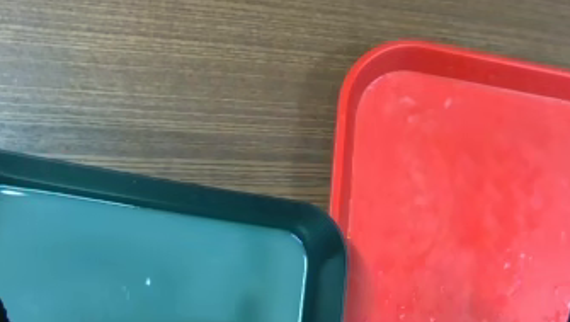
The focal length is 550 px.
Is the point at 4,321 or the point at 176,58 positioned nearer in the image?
the point at 4,321

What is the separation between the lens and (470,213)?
31.4 centimetres

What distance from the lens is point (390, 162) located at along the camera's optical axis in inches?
12.25

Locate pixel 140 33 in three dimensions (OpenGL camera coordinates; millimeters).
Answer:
(-80, 71, -303)

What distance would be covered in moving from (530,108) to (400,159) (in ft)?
0.313

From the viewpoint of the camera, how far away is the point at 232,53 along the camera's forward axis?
0.311 m

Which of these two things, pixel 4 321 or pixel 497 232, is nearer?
pixel 4 321

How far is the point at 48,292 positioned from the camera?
26.2 cm

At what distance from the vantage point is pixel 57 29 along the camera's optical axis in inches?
11.60

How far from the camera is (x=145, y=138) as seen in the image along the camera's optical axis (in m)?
0.290

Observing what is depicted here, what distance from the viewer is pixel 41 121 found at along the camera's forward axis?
0.282m

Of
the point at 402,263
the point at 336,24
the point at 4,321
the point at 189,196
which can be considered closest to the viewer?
the point at 4,321

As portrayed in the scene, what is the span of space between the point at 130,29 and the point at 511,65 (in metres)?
0.224

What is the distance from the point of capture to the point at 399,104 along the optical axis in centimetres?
32.0

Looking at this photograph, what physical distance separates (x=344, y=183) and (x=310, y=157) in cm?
2.5

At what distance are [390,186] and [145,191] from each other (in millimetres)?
132

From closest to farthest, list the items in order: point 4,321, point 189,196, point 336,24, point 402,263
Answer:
point 4,321
point 189,196
point 402,263
point 336,24

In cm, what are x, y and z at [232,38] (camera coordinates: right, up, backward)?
(-3.0, 7.0, -31.3)

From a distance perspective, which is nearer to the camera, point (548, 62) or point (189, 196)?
point (189, 196)

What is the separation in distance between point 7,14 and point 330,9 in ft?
0.594

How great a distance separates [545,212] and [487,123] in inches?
2.42

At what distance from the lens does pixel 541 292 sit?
312 mm

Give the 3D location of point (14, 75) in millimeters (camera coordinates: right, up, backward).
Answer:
(-140, 44, -284)
